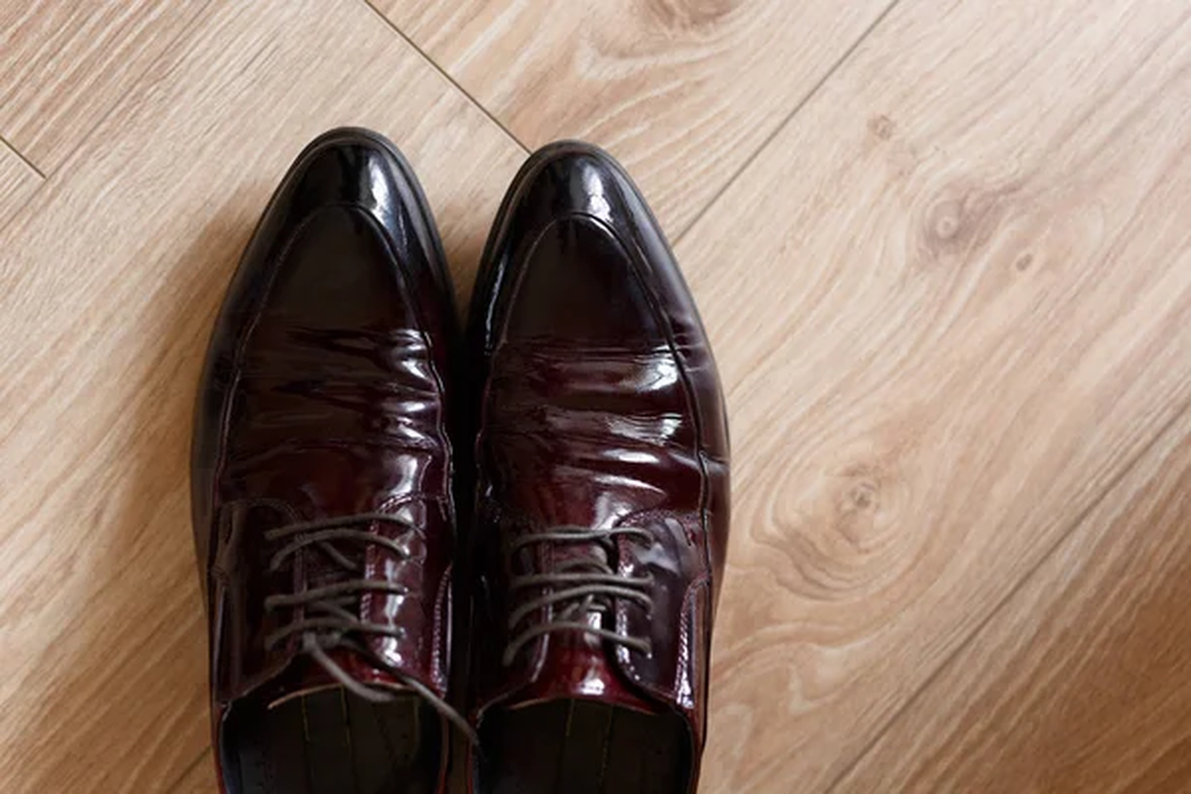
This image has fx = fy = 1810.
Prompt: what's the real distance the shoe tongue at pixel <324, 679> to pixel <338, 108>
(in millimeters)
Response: 238

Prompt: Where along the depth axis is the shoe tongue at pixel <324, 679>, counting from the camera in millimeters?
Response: 671

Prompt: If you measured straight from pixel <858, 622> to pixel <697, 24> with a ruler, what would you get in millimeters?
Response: 258

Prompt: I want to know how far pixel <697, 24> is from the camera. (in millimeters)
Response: 755

